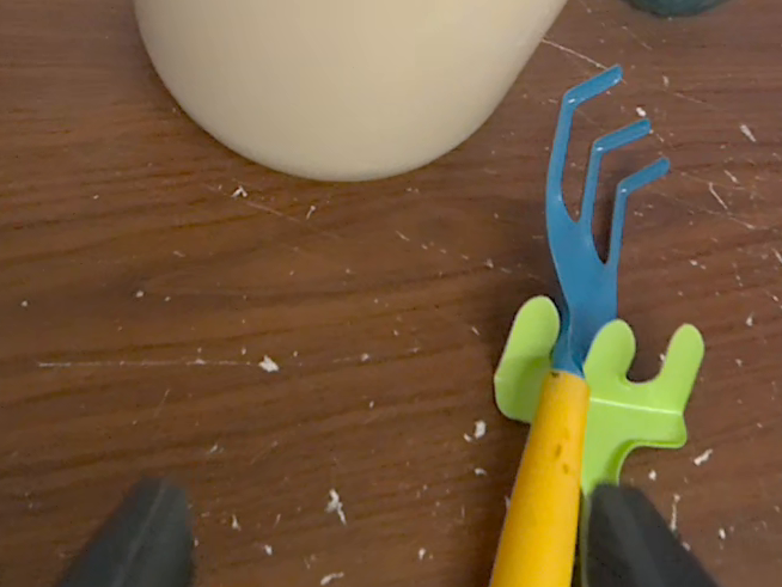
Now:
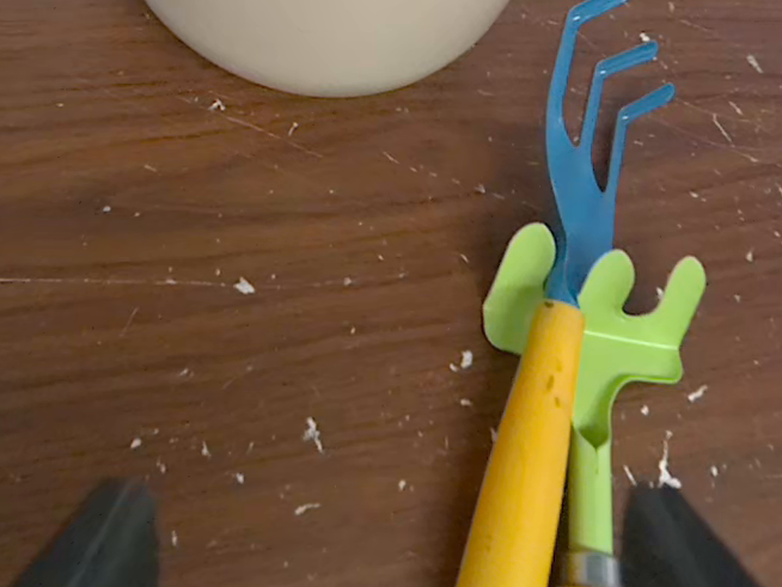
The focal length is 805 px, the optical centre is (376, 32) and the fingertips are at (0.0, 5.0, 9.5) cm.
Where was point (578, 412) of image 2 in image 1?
[586, 477]
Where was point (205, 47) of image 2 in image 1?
[228, 139]
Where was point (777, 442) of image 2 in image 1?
out of view
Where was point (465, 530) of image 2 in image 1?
out of view
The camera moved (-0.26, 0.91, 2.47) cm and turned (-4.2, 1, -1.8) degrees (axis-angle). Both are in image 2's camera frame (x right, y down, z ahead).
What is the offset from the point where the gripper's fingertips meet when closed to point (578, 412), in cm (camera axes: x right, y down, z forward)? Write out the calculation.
Same point in image 1: (586, 477)
Lens distortion: small, but non-square pixels can throw off triangulation
Depth by eye ≈ 27.0 cm
Right of the camera ≈ 6.8 cm
Down from the camera ≈ 11.8 cm
Offset = (right, down, depth) - fingertips = (6.8, 11.8, 27.0) - (0.0, 5.0, 9.5) = (6.8, 6.8, 17.5) cm
Would the fingertips close on that exact spot? no
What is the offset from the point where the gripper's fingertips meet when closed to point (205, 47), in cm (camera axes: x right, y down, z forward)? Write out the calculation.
Same point in image 1: (228, 139)
Lens distortion: small, but non-square pixels can throw off triangulation
Depth by eye ≈ 29.3 cm
Right of the camera = (x - centre x) · depth / focal length = (205 - 376) · 29.3 / 805 = -6.2 cm
Down from the camera = (y - centre y) · depth / focal length = (47 - 32) · 29.3 / 805 = 0.5 cm
Offset = (right, down, depth) - fingertips = (-6.2, 0.5, 29.3) - (0.0, 5.0, 9.5) = (-6.2, -4.5, 19.8) cm
Would the fingertips close on that exact spot? no
